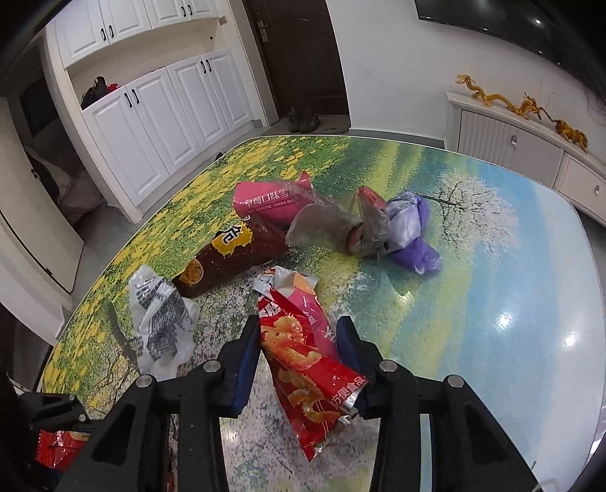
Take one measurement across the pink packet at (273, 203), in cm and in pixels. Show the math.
Real span ≈ 7.4 cm
Edge pixels: (234, 210), (321, 195)
Apparent span = √((321 - 234)² + (210 - 195)²) = 88 px
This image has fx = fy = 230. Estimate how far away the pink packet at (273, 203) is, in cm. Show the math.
Distance from the camera = focal length · real span / apparent span = 230 · 7.4 / 88 = 19.3 cm
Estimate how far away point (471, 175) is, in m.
0.20
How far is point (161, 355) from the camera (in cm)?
10.1
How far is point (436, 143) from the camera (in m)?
1.05
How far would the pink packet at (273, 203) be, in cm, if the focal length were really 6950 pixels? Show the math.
Distance from the camera = focal length · real span / apparent span = 6950 · 7.4 / 88 = 584.4 cm
